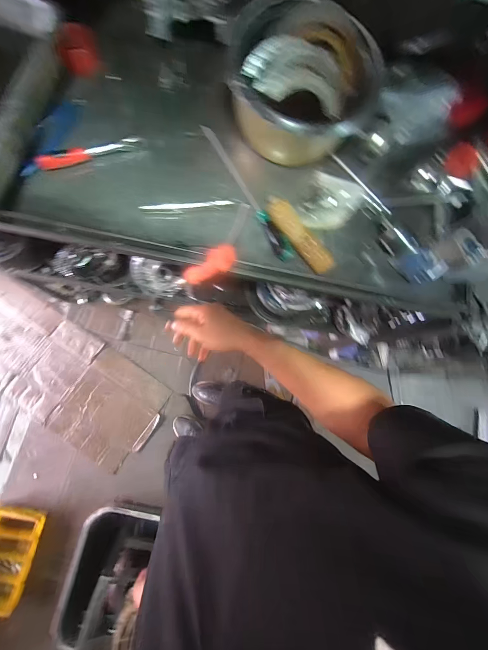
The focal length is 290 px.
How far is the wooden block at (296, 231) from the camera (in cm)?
59.8
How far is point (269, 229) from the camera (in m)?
0.593
